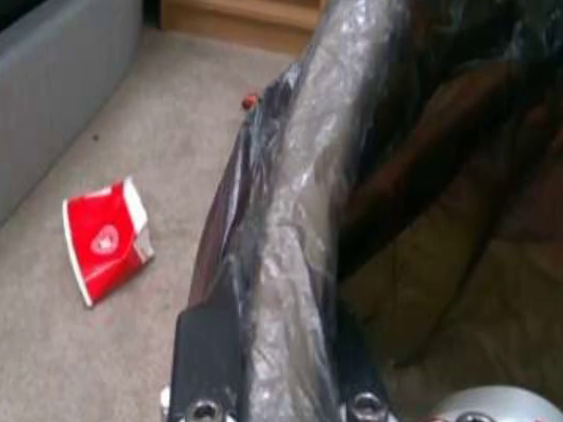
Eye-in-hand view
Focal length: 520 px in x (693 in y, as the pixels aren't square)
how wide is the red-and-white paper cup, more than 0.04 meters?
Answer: yes
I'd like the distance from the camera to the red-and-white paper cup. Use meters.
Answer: 0.681 meters
